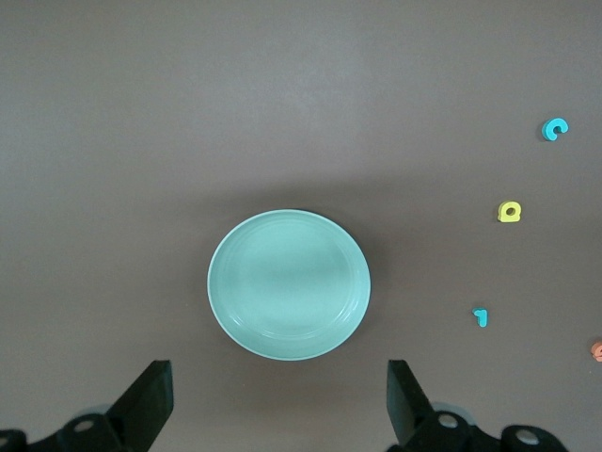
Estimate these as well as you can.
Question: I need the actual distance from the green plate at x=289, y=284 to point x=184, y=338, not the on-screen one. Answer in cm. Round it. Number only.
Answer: 16

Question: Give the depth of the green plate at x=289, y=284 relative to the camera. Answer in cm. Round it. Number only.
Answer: 46

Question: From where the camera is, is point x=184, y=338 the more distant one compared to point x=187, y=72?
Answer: yes

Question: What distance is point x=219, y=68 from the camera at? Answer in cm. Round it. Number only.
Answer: 41

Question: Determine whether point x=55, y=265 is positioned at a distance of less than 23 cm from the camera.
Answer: no

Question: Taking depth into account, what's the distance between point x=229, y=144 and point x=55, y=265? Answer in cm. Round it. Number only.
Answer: 28

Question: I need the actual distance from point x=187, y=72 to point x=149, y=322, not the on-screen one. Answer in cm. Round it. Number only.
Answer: 32

